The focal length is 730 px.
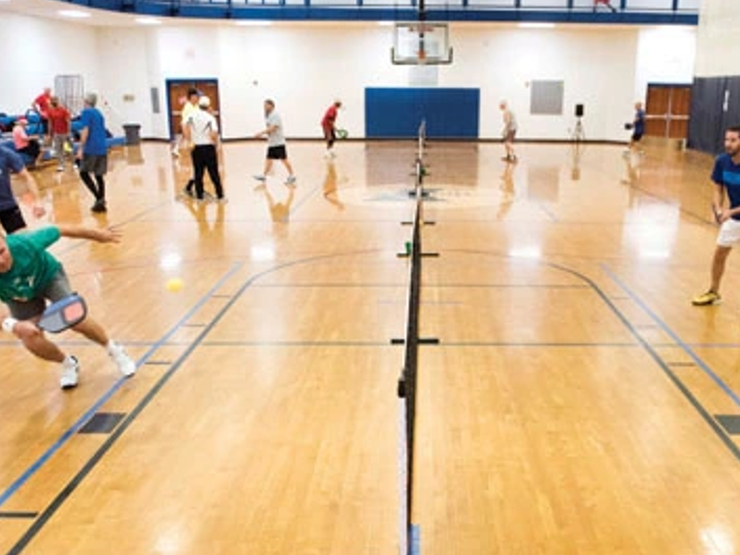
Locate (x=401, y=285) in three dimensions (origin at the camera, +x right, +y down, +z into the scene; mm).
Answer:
(398, 97, 8679)

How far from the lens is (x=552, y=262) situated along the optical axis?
967 centimetres

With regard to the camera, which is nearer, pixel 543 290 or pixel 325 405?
pixel 325 405

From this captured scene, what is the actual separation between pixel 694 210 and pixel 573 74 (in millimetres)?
17812

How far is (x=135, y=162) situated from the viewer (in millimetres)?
22950

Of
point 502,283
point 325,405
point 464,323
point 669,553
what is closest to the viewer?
point 669,553

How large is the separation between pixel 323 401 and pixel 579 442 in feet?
6.31

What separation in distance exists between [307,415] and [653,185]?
14477 millimetres

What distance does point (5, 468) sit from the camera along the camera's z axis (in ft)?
15.7

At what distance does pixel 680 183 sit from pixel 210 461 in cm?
1618

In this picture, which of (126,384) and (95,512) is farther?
(126,384)

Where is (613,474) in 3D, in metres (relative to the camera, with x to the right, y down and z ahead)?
(1.50, 1.21, 4.38)

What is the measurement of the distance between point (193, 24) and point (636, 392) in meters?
27.8

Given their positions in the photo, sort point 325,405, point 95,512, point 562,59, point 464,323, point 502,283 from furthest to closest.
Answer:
1. point 562,59
2. point 502,283
3. point 464,323
4. point 325,405
5. point 95,512

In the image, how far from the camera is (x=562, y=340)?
6.74 metres

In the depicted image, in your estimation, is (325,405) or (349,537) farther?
(325,405)

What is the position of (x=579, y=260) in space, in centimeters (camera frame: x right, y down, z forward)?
(290, -23, 976)

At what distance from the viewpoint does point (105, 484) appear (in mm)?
4519

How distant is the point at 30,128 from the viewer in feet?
74.4

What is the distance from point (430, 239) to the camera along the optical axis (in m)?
11.1

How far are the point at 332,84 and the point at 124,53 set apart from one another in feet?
27.2

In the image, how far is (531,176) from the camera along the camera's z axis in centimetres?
1893

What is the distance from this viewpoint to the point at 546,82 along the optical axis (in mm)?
30081
